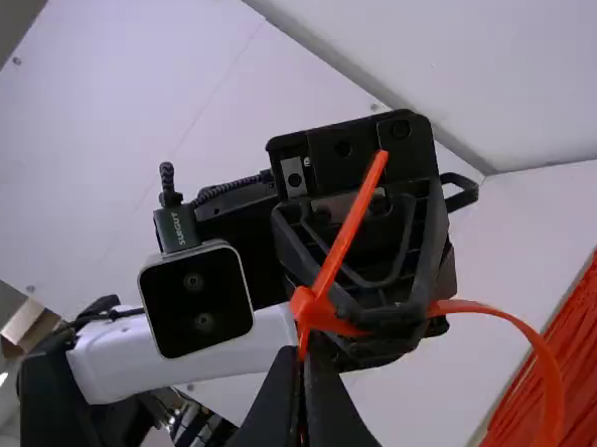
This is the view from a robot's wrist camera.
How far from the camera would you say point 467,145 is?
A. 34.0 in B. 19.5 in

A

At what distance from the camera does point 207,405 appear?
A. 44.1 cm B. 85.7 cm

B

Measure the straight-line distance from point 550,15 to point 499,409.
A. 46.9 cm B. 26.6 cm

A

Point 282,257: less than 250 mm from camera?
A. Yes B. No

A

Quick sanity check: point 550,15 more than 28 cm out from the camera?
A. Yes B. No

A

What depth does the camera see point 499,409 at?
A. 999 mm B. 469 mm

B

